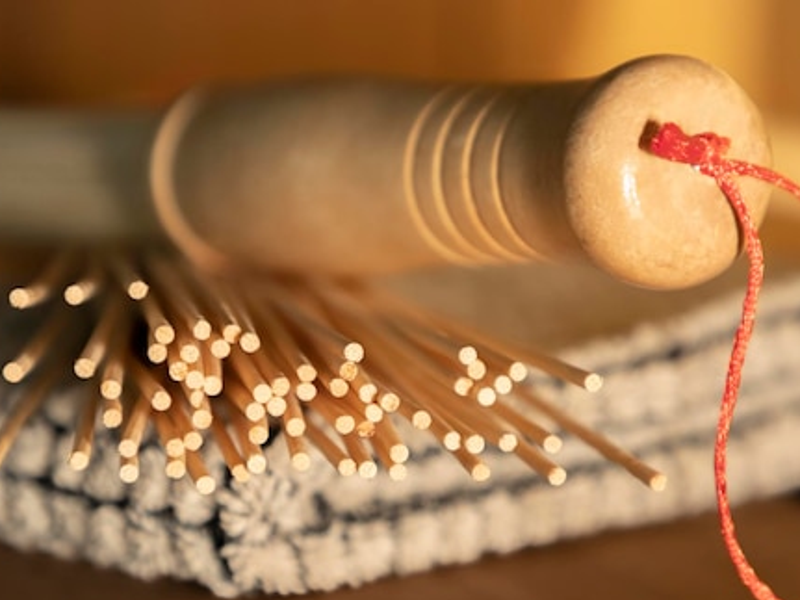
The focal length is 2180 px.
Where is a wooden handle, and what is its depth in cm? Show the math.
Position in the image: (457, 173)
Opposite edges: (151, 179), (769, 156)
Apparent size = sqrt((769 - 151)**2 + (179 - 156)**2) = 618 px
Actual size ~ 10.0 cm
Distance = focal length * actual size / apparent size = 2180 * 10.0 / 618 = 35.3 cm
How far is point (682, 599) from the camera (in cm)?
35.2
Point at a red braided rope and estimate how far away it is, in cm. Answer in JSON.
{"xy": [724, 181], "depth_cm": 32.4}
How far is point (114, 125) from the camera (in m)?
0.442
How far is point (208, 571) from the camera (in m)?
0.348
